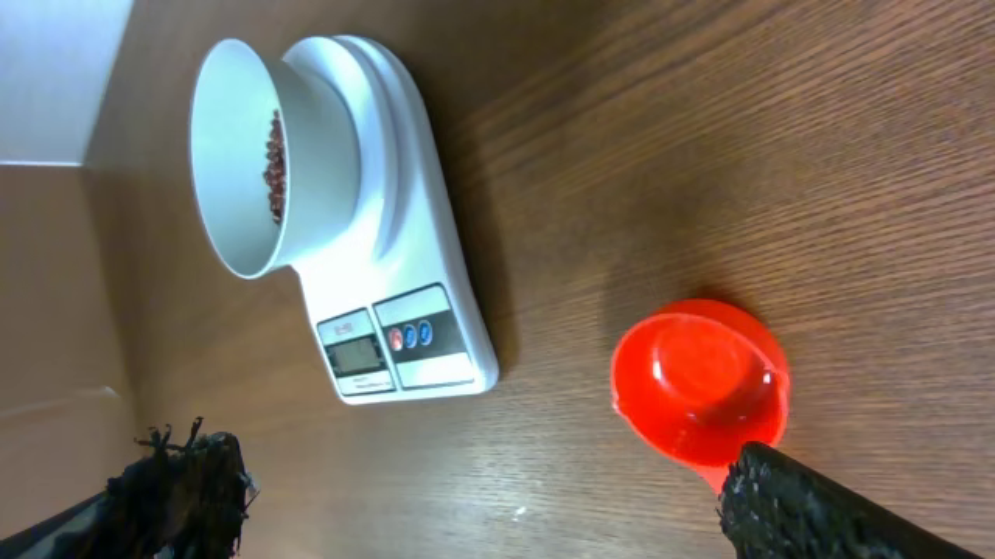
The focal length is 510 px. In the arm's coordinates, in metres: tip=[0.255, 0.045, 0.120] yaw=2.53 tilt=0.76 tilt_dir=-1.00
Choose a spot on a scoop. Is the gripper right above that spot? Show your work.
Scoop: at (700, 364)
Going straight down, the gripper lands at: (707, 339)
Offset right in the picture ≈ -0.003 m
Offset up in the picture ≈ -0.010 m
Picture right, in the arm's axes = (cos(yaw), sin(yaw)) = (cos(2.53), sin(2.53)) = (-0.819, 0.574)
Picture up, in the arm's axes = (-sin(yaw), cos(yaw)) = (-0.574, -0.819)
Move = offset right × picture right + offset up × picture up = -0.003 × (-0.819, 0.574) + (-0.010) × (-0.574, -0.819) = (0.008, 0.006) m
New position = tip + move = (0.255, 0.045) + (0.008, 0.006) = (0.263, 0.051) m
Length of the move = √(0.008² + 0.006²) = 0.010 m
Lined up (within 0.02 m)? 0.010 < 0.02, so yes
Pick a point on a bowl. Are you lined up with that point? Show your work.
Bowl: at (251, 86)
Going straight down, the gripper lands at: (707, 339)
Offset right in the picture ≈ -0.243 m
Offset up in the picture ≈ 0.111 m
Picture right, in the arm's axes = (cos(yaw), sin(yaw)) = (cos(2.53), sin(2.53)) = (-0.819, 0.574)
Picture up, in the arm's axes = (-sin(yaw), cos(yaw)) = (-0.574, -0.819)
Move = offset right × picture right + offset up × picture up = -0.243 × (-0.819, 0.574) + 0.111 × (-0.574, -0.819) = (0.135, -0.230) m
New position = tip + move = (0.255, 0.045) + (0.135, -0.230) = (0.390, -0.185) m
Length of the move = √(0.135² + (-0.230)²) = 0.267 m
Lined up (within 0.02 m)? 0.267 ≥ 0.02, so no
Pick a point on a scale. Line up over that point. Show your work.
Scale: at (398, 328)
Going straight down, the gripper lands at: (707, 339)
Offset right in the picture ≈ -0.173 m
Offset up in the picture ≈ -0.027 m, ignoring height (the point only appears above the landing spot because of the viewpoint)
Picture right, in the arm's axes = (cos(yaw), sin(yaw)) = (cos(2.53), sin(2.53)) = (-0.819, 0.574)
Picture up, in the arm's axes = (-sin(yaw), cos(yaw)) = (-0.574, -0.819)
Move = offset right × picture right + offset up × picture up = -0.173 × (-0.819, 0.574) + (-0.027) × (-0.574, -0.819) = (0.157, -0.077) m
New position = tip + move = (0.255, 0.045) + (0.157, -0.077) = (0.412, -0.032) m
Length of the move = √(0.157² + (-0.077)²) = 0.175 m
Already lined up (within 0.02 m)? 0.175 ≥ 0.02, so no
